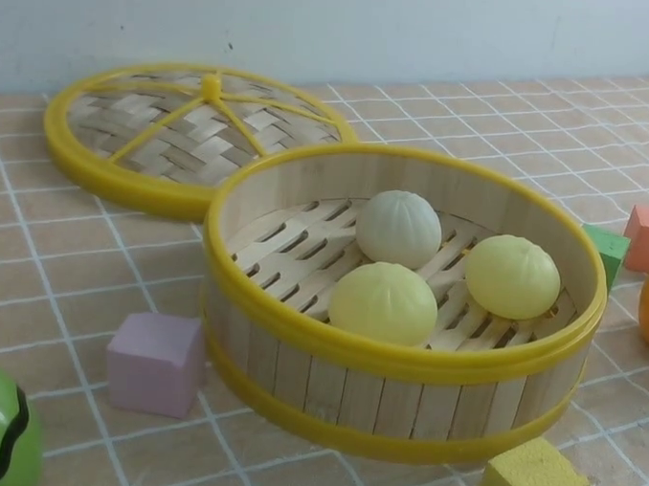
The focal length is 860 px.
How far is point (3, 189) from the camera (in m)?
0.55
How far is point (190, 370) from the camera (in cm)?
41.2
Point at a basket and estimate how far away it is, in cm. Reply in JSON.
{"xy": [453, 400], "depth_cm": 40.5}
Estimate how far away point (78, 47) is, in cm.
66.8
